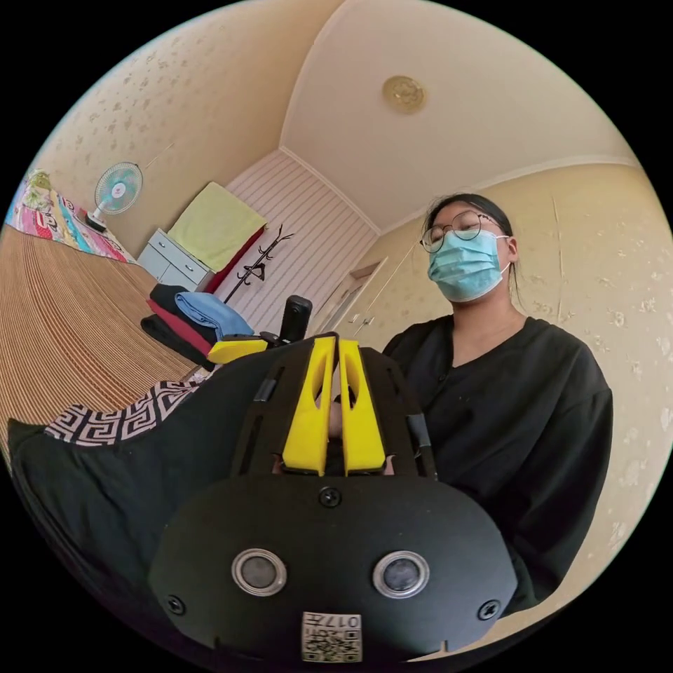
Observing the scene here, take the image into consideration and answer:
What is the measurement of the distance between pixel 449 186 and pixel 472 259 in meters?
2.80

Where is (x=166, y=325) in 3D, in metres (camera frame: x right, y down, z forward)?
(-0.732, -0.079, 0.643)

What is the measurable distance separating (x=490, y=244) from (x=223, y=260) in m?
2.87

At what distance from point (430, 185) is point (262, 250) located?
264.6cm

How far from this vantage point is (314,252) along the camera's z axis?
10.329 ft

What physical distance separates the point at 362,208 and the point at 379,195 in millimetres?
561

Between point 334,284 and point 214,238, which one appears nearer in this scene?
point 214,238

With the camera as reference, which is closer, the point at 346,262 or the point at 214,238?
the point at 214,238

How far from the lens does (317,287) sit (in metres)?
3.27

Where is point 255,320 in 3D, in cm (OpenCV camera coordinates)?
(-132.5, -36.8, 291.9)

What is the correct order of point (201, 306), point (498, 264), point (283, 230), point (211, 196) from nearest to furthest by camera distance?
point (498, 264) < point (201, 306) < point (211, 196) < point (283, 230)

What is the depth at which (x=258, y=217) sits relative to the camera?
2347 millimetres

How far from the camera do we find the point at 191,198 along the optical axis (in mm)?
1834

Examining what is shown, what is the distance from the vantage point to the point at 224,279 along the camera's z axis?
101.73 inches

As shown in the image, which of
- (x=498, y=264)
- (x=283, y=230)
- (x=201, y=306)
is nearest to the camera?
(x=498, y=264)

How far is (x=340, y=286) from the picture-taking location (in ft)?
11.30

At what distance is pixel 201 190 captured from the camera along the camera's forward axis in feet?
6.19

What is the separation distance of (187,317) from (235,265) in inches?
94.05

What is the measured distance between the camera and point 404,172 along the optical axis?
210.0 centimetres

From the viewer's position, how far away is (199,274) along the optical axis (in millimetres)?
2011

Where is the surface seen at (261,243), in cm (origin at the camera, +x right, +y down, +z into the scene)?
(-124.4, -157.7, 273.5)

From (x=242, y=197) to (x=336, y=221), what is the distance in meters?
1.71
